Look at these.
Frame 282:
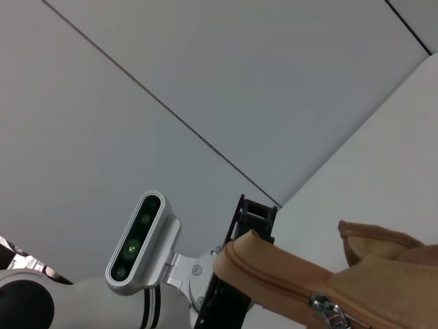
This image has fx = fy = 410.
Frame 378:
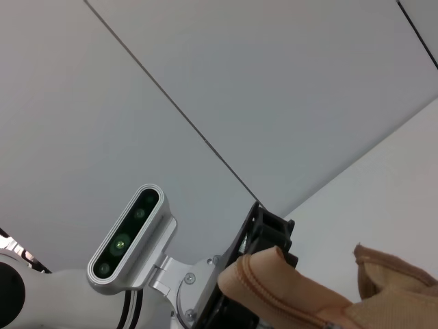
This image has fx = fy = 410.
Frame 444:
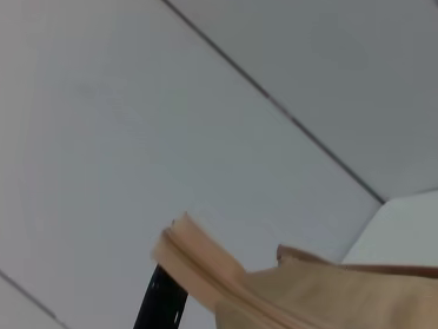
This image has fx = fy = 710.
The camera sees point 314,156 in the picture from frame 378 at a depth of eighty-three centimetres.
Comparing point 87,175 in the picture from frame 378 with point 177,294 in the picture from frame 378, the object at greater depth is point 87,175 in the picture from frame 378.
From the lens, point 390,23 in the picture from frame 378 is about seventy-six centimetres away.
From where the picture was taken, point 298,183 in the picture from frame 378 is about eighty-four centimetres away.
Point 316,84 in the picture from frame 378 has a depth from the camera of seventy-eight centimetres.
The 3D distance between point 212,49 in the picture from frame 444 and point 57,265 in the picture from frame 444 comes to thirty-seven centimetres.
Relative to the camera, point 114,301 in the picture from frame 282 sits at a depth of forty-five centimetres.
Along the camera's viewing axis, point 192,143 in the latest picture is one hundred three centimetres out.
